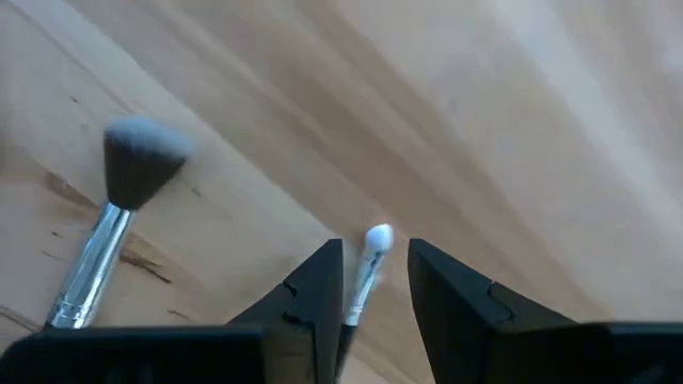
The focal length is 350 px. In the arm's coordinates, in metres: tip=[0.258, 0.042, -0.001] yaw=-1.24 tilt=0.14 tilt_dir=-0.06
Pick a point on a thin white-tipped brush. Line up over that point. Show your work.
Thin white-tipped brush: at (376, 240)
Spot straight below the gripper: (374, 235)
Gap right in the image ≈ 0.001 m
Gap up in the image ≈ -0.003 m
Image right, in the arm's axes = (cos(yaw), sin(yaw)) = (cos(-1.24), sin(-1.24)) = (0.325, -0.946)
Image up, in the arm's axes = (-sin(yaw), cos(yaw)) = (0.946, 0.325)
Move = gap right · image right + gap up · image up = 0.001 · (0.325, -0.946) + (-0.003) · (0.946, 0.325) = (-0.003, -0.002) m
New position = tip + move = (0.258, 0.042) + (-0.003, -0.002) = (0.255, 0.040) m
Length of the move = √((-0.003)² + (-0.002)²) = 0.004 m
Already lined up (within 0.02 m)? 0.004 < 0.02, so yes
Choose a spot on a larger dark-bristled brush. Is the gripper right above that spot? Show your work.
Larger dark-bristled brush: at (134, 160)
Spot straight below the gripper: (374, 235)
Gap right in the image ≈ -0.075 m
Gap up in the image ≈ 0.028 m
Image right, in the arm's axes = (cos(yaw), sin(yaw)) = (cos(-1.24), sin(-1.24)) = (0.325, -0.946)
Image up, in the arm's axes = (-sin(yaw), cos(yaw)) = (0.946, 0.325)
Move = gap right · image right + gap up · image up = -0.075 · (0.325, -0.946) + 0.028 · (0.946, 0.325) = (0.002, 0.080) m
New position = tip + move = (0.258, 0.042) + (0.002, 0.080) = (0.260, 0.122) m
Length of the move = √(0.002² + 0.080²) = 0.080 m
Lined up (within 0.02 m)? 0.080 ≥ 0.02, so no
